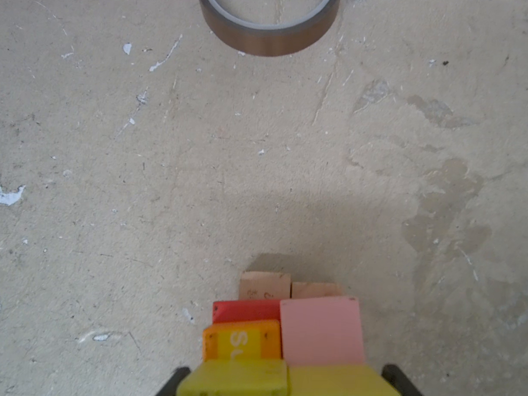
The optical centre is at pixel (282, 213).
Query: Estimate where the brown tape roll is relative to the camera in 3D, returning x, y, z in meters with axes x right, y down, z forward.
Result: (-0.016, -0.099, 0.174)
